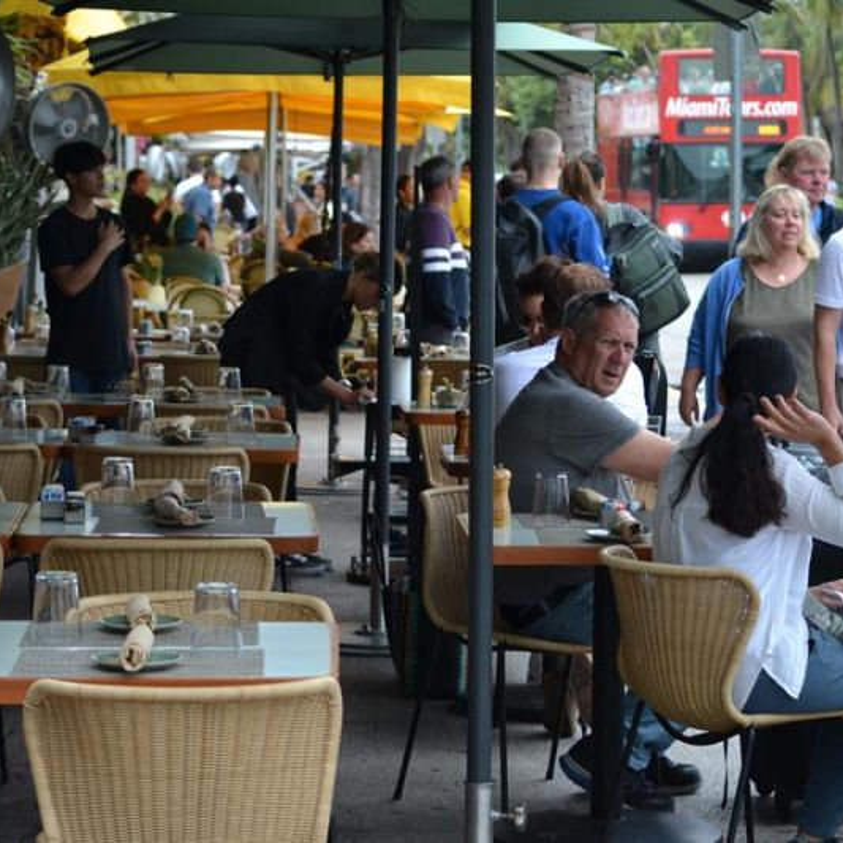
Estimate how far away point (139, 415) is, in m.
12.52
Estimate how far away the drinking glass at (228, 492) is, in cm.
940.7
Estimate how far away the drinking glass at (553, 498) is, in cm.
933.9
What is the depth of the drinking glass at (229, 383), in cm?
1453.6
